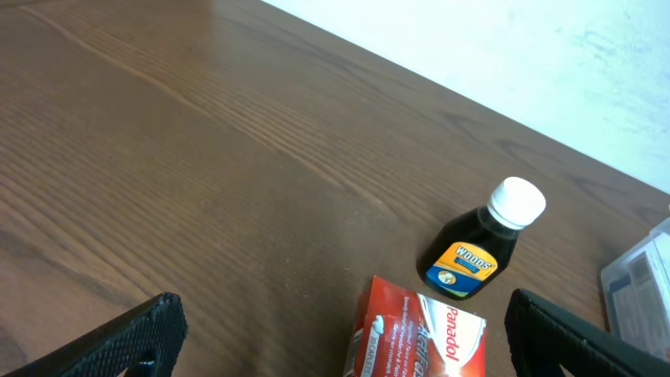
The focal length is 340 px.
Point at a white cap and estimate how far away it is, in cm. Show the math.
Location: (517, 203)
Endpoints: (498, 186), (533, 220)
Span in pixels = √((533 - 498)² + (220 - 186)²) = 49 px
True span ≈ 3.1 cm
Distance = focal length × true span / span in pixels = 340 × 3.1 / 49 = 21.5 cm
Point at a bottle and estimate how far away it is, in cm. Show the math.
Location: (464, 260)
Endpoints: (463, 215), (506, 265)
Span in pixels = √((506 - 463)² + (265 - 215)²) = 66 px
True span ≈ 4.7 cm
Distance = focal length × true span / span in pixels = 340 × 4.7 / 66 = 24.2 cm
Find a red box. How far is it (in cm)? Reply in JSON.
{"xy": [417, 338], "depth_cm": 21.3}
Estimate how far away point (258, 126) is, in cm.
37.4
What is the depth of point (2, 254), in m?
0.215
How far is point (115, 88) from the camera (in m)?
0.353
